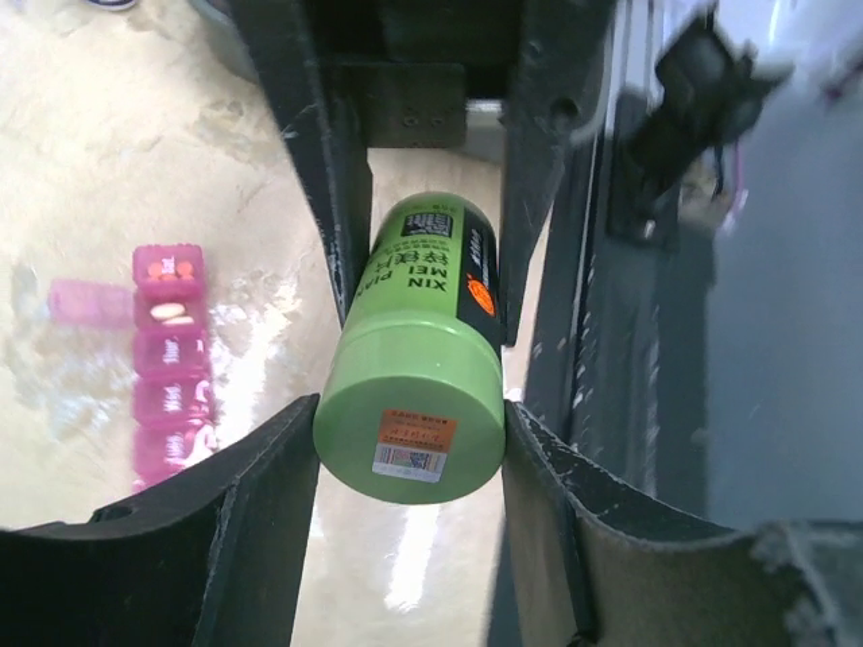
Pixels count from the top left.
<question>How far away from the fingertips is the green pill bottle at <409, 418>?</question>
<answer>2.6 cm.</answer>
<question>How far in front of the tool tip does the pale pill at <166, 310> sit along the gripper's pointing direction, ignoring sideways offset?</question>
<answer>14.7 cm.</answer>
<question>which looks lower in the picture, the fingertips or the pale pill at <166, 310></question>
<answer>The fingertips.</answer>
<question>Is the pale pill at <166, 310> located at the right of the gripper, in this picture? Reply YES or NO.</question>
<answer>NO.</answer>
